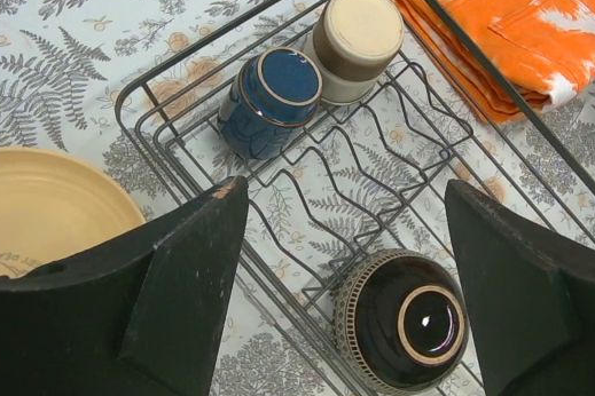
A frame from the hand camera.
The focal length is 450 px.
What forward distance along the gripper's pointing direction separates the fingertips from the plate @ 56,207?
Approx. 88 mm.
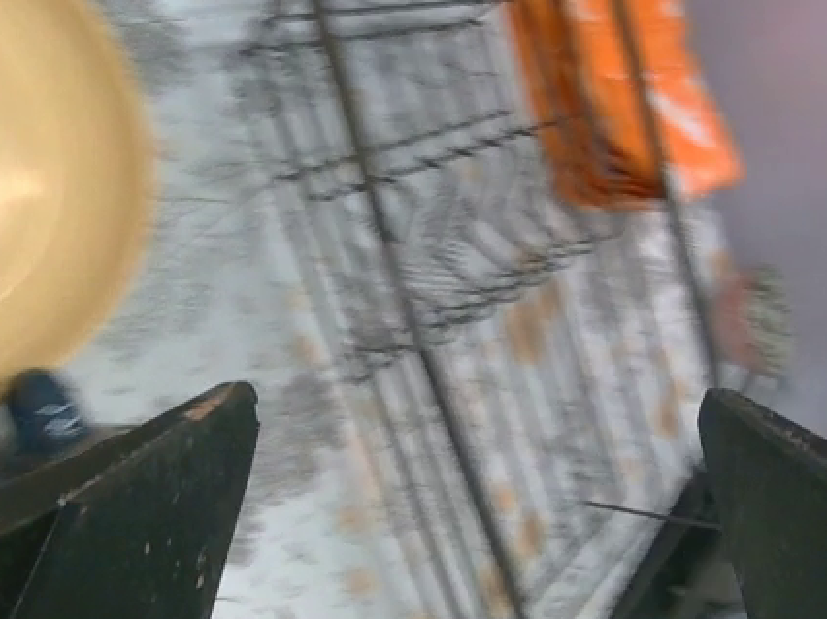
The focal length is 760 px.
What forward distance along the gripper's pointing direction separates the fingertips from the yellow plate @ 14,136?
Approx. 160 mm.
